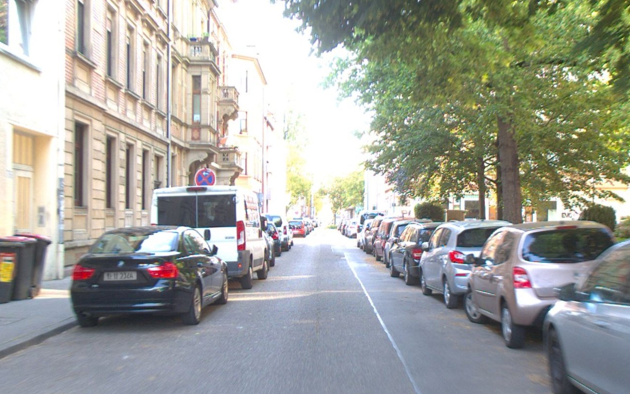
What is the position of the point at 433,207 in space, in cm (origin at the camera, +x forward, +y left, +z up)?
(4821, -730, -62)

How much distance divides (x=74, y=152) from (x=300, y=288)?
6.49m

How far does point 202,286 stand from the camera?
11978 millimetres

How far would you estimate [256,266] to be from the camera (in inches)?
719

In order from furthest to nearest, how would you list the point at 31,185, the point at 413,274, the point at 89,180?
the point at 89,180 → the point at 413,274 → the point at 31,185

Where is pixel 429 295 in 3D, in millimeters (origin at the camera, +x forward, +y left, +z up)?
(15788, -2309, -1902)

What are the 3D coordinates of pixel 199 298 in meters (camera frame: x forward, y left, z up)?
(11.81, 1.71, -1.45)

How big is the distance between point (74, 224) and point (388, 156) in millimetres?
21387

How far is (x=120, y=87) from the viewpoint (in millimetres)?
23721

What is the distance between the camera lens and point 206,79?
117 ft

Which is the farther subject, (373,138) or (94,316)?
(373,138)

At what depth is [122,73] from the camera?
79.7 feet

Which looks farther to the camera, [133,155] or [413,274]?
[133,155]

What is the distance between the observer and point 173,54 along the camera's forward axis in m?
32.3

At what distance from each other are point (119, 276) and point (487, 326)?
5.28 meters

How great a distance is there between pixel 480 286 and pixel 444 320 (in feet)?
2.66

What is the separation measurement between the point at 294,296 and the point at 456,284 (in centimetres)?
336

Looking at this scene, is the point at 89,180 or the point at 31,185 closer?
the point at 31,185

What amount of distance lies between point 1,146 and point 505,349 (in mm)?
10224

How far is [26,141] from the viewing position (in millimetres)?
17567

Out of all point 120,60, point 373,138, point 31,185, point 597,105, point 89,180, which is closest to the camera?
point 31,185

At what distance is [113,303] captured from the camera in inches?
428

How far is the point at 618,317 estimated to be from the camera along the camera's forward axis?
17.8ft
